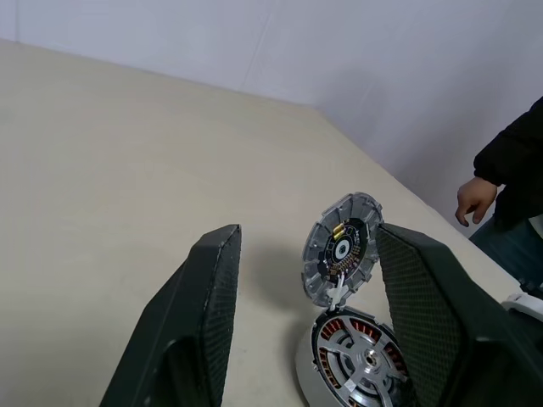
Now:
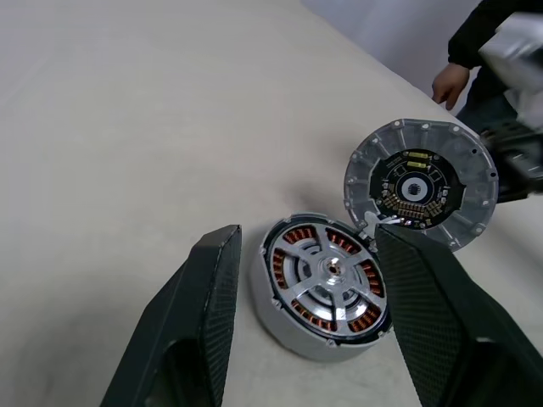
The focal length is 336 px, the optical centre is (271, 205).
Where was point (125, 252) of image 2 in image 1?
hidden
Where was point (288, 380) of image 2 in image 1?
out of view
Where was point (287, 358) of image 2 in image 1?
out of view
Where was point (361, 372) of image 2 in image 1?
out of view
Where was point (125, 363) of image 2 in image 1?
on the gripper
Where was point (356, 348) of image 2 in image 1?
out of view
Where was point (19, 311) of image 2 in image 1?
out of view
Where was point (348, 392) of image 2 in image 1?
out of view
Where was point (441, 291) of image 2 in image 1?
on the gripper
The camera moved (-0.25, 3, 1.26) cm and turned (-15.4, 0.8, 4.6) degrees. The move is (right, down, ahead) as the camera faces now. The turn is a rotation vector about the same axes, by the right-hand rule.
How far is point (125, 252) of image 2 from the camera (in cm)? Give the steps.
Same point in image 1: hidden, so can't triangulate
Depth ~ 17.7 cm
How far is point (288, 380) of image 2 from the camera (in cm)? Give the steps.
Same point in image 1: out of view, so can't triangulate
Depth ~ 16.6 cm
